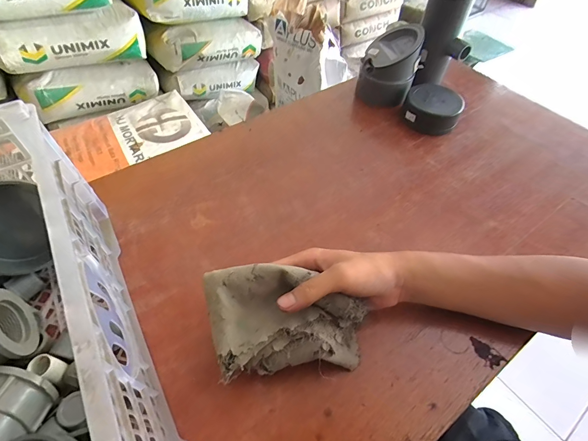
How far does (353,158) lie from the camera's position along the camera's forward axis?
0.494 metres

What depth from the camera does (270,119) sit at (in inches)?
21.66

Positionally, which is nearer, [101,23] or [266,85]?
[101,23]

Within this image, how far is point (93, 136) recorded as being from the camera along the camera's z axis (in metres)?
0.809

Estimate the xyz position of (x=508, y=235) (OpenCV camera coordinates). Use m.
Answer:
(0.275, 0.019, 0.416)

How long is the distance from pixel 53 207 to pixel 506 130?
24.07 inches

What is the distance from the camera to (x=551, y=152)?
0.506 metres

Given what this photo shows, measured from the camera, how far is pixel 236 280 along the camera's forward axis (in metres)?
0.300

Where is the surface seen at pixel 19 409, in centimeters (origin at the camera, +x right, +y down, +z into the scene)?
(-21.3, 14.7, 25.2)

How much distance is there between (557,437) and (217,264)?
105.6cm

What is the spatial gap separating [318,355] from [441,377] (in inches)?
5.18

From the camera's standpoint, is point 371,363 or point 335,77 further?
point 335,77

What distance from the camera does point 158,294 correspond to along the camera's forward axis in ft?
1.196

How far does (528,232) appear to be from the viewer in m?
0.417

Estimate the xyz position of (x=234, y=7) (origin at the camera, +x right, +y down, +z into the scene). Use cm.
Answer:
(-18.5, -65.9, 100.3)

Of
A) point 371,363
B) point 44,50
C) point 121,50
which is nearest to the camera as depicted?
point 371,363

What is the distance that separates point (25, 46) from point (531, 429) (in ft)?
5.296

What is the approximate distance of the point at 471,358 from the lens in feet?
1.071

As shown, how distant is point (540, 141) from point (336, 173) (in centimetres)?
33.9

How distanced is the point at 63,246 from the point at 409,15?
142.3 centimetres

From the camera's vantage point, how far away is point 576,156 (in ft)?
1.653

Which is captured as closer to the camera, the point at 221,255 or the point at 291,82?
the point at 221,255

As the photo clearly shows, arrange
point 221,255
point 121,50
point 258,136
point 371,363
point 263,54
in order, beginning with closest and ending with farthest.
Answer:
1. point 371,363
2. point 221,255
3. point 258,136
4. point 121,50
5. point 263,54
